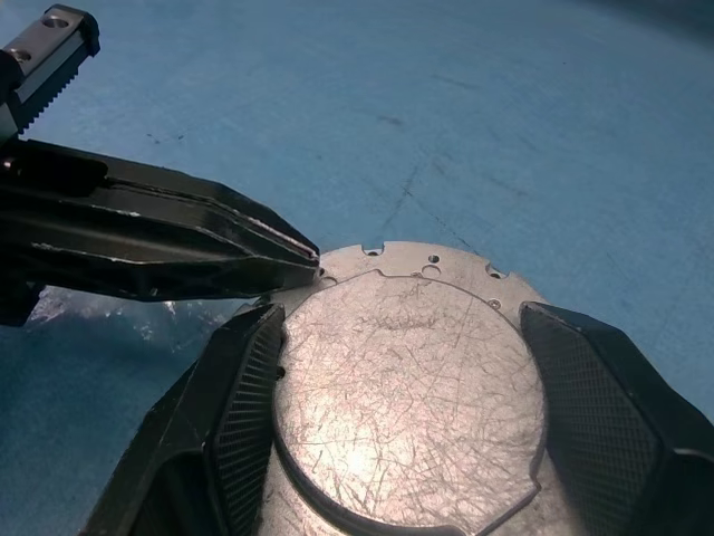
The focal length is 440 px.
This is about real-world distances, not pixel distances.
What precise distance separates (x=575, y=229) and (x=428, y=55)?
0.552 ft

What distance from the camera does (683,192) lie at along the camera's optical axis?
0.216 meters

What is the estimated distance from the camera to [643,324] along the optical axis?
0.161m

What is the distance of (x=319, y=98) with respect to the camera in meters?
0.246

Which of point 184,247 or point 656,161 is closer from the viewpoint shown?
point 184,247

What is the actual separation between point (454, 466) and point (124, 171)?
0.318ft

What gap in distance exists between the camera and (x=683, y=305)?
0.555ft

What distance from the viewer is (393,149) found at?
216 mm

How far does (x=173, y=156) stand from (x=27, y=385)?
115 millimetres

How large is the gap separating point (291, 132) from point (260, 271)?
13.4 cm

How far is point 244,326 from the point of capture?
0.285ft

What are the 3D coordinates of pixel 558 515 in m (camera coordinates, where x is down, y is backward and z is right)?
(0.043, -0.077, 0.036)

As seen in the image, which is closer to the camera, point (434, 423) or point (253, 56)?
point (434, 423)

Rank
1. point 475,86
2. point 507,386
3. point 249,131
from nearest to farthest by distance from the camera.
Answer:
point 507,386, point 249,131, point 475,86

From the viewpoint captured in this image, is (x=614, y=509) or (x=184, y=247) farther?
(x=184, y=247)

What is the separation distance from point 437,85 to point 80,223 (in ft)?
0.737

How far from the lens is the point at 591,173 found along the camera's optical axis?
218 millimetres

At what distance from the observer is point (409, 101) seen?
0.250m

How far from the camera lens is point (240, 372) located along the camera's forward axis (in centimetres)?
7.3

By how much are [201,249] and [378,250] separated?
0.160ft

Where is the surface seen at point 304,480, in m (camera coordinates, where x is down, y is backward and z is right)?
(0.038, -0.079, -0.009)

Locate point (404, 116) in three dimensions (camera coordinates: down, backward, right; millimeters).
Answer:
(-82, -238, 28)

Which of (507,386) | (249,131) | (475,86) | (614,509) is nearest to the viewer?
(614,509)
